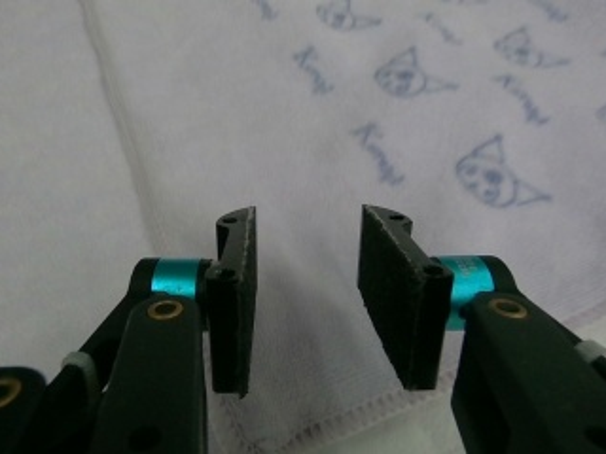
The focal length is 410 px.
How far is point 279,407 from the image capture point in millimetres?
138

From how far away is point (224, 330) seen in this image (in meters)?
0.08

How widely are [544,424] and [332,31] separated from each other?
0.22 m

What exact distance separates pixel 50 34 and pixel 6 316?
15.0cm

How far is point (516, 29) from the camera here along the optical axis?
9.11 inches

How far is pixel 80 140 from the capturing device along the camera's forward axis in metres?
0.17

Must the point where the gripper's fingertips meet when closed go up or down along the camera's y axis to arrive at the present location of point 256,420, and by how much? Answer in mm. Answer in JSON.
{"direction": "down", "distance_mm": 58}

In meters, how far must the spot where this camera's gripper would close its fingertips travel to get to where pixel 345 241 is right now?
0.06

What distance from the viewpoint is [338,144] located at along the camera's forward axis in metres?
0.19

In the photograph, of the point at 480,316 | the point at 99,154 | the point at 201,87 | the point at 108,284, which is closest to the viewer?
the point at 480,316

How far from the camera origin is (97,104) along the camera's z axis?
7.15 inches

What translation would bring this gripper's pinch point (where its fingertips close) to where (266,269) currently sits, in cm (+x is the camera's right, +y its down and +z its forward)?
(-1.3, 1.0, 4.8)

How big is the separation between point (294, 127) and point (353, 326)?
9.7 centimetres

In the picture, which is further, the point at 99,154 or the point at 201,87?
the point at 201,87

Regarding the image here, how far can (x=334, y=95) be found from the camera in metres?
0.21

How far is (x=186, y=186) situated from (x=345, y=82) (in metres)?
0.10

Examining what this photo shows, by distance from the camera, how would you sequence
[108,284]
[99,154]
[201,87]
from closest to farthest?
1. [108,284]
2. [99,154]
3. [201,87]

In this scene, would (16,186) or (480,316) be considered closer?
(480,316)

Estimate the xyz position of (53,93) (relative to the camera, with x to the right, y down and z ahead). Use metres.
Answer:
(-0.115, -0.062, 0.180)

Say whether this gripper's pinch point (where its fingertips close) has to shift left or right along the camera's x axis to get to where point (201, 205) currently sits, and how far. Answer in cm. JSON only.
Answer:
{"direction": "left", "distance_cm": 4.2}

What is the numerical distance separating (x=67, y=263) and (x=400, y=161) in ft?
0.47

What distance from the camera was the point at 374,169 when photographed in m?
0.19

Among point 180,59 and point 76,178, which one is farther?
point 180,59

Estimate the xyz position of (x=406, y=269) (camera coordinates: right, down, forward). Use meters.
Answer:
(0.020, 0.008, 0.082)

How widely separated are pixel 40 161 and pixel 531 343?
6.92 inches

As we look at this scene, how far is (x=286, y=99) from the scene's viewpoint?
0.20 m

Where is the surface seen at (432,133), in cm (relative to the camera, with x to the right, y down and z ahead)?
(6.0, -4.4, 19.8)
